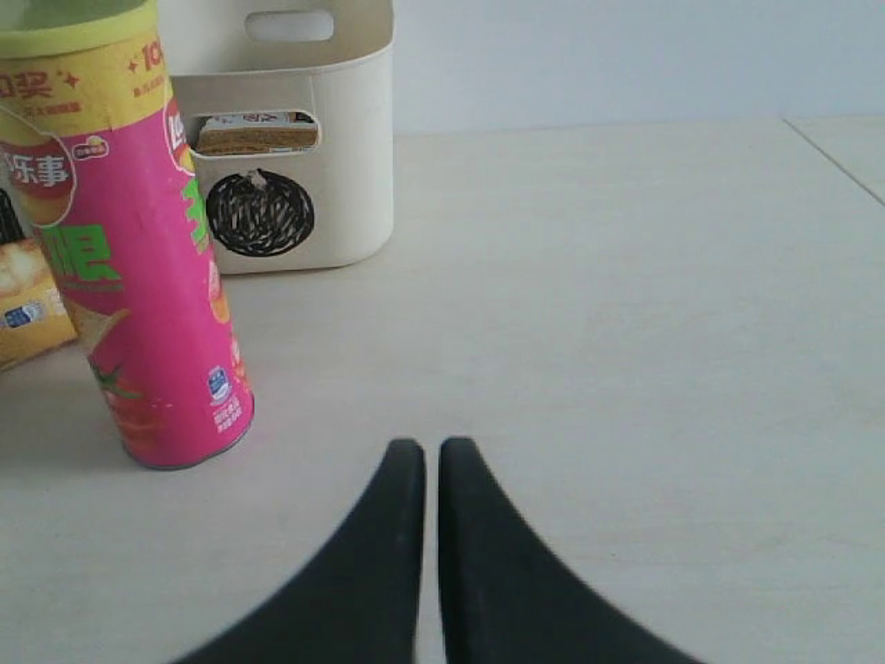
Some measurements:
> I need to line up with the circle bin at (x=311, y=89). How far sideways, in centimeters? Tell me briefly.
6.8 centimeters to the left.
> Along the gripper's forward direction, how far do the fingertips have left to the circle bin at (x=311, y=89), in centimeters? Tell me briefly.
30.1 centimeters forward.
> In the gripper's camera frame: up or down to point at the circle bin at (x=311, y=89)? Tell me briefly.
Go up to aim at the circle bin at (x=311, y=89).
